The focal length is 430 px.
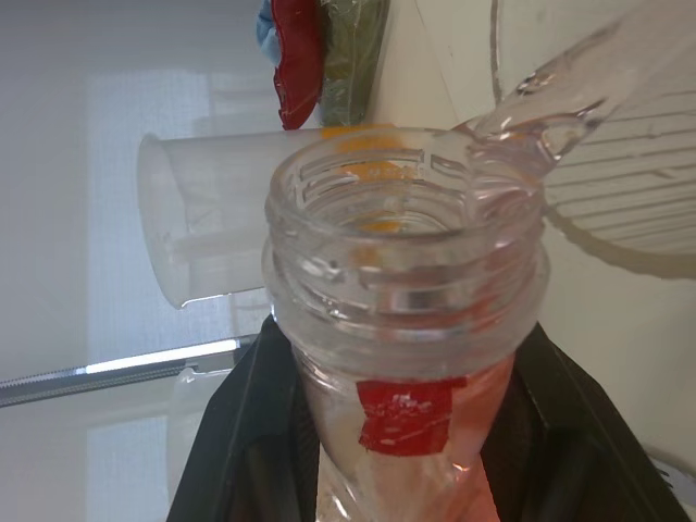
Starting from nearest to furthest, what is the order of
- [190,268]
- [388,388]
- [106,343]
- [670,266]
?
[388,388]
[670,266]
[190,268]
[106,343]

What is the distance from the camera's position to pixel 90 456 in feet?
2.54

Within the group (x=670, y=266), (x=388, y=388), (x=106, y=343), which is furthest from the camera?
(x=106, y=343)

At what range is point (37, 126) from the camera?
849 mm

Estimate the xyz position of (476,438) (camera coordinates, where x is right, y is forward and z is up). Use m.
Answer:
(0.019, 0.066, -0.027)

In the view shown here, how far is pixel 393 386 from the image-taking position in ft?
0.19

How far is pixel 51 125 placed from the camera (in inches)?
33.49

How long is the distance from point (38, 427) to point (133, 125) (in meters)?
0.60

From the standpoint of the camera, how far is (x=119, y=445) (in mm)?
782

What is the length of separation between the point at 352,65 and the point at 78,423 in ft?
2.60

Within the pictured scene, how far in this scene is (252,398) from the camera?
6.2 centimetres

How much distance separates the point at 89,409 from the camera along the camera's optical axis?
792 mm

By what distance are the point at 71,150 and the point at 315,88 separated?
646 mm

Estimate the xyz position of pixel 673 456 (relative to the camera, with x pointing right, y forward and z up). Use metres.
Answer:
(0.124, 0.163, -0.075)

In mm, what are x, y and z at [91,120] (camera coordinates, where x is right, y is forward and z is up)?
(-521, 856, 283)

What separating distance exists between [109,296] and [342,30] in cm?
65.9

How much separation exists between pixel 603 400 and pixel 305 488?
4.7 cm

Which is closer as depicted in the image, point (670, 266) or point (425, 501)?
point (425, 501)

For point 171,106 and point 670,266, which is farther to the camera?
point 171,106

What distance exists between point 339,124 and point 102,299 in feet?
1.89

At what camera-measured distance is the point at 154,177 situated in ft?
1.28

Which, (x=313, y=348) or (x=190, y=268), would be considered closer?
(x=313, y=348)

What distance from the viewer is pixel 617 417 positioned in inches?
2.42
